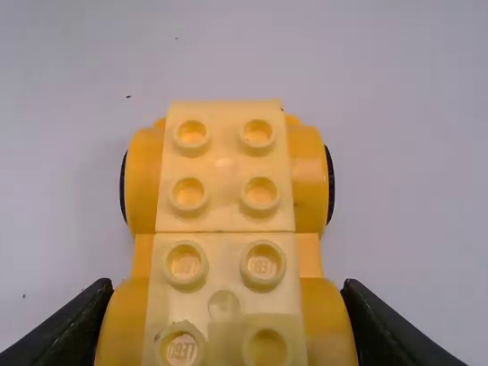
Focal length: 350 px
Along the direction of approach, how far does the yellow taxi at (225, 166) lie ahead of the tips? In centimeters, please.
Approximately 0.6 centimeters.
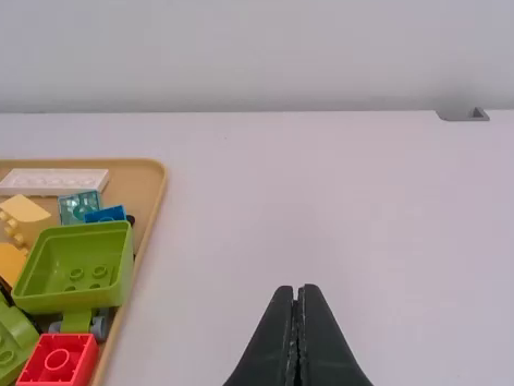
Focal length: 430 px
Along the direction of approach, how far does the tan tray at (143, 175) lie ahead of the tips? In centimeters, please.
Approximately 31.6 centimeters.
